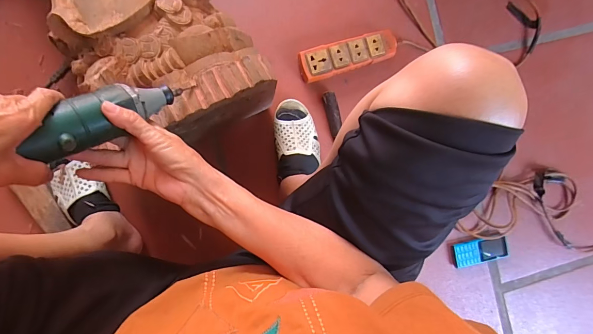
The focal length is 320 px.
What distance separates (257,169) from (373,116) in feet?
1.305

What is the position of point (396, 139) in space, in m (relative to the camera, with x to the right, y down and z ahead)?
(0.085, -0.024, 0.283)

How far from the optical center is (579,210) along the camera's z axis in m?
0.800

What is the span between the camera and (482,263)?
741mm

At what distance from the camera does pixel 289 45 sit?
2.191 feet

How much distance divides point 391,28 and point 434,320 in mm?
606

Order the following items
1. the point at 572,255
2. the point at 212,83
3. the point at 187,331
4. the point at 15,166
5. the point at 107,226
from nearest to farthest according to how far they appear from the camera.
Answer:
1. the point at 15,166
2. the point at 187,331
3. the point at 212,83
4. the point at 107,226
5. the point at 572,255

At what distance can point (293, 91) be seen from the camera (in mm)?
670

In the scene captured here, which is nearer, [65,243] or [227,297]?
[227,297]

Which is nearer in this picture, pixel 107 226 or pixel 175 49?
pixel 175 49

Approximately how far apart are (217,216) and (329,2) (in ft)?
1.742

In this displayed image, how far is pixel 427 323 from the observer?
250 mm

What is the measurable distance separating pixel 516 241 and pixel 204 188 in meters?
0.722

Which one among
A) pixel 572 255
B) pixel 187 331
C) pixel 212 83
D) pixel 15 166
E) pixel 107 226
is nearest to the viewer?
pixel 15 166

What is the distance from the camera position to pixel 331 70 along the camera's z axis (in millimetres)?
642

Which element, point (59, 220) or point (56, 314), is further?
point (59, 220)

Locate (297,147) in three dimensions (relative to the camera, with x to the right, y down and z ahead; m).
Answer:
(0.000, -0.038, 0.613)

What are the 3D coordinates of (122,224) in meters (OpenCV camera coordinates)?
(-0.309, 0.102, 0.562)

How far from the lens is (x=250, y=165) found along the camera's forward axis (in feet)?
2.174

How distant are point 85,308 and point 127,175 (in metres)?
0.144

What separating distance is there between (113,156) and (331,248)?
260 mm

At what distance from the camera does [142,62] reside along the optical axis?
41.7 cm

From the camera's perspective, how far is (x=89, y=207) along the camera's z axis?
533 mm
